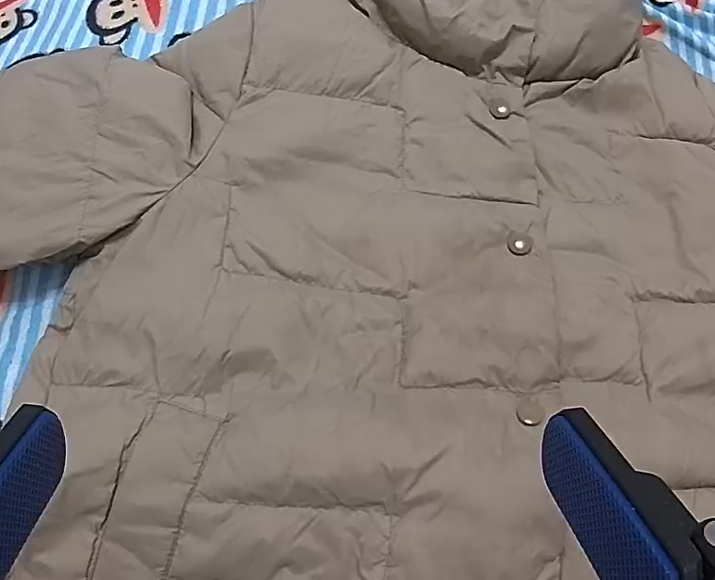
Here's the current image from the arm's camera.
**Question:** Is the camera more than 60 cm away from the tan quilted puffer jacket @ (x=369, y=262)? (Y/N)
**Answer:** N

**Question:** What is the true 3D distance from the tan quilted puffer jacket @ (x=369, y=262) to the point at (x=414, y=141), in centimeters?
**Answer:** 9 cm

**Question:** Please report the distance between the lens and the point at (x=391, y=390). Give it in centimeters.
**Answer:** 28 cm

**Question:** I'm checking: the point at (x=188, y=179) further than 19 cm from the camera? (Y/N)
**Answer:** Y

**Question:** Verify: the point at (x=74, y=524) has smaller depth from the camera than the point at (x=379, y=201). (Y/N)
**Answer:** Y

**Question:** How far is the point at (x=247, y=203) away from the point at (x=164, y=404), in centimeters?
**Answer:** 12 cm

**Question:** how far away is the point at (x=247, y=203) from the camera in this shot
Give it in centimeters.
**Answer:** 31 cm

